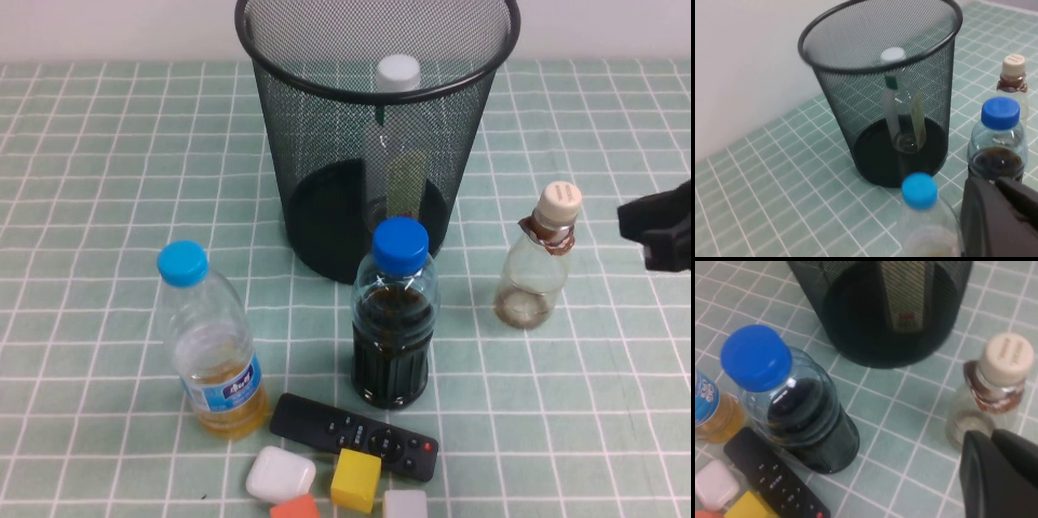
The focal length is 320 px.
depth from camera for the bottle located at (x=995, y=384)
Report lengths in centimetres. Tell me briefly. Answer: Roughly 25.3 cm.
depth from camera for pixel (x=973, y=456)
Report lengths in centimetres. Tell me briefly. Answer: Roughly 10.0 cm.
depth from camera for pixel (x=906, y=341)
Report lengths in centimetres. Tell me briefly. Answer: Roughly 42.3 cm.
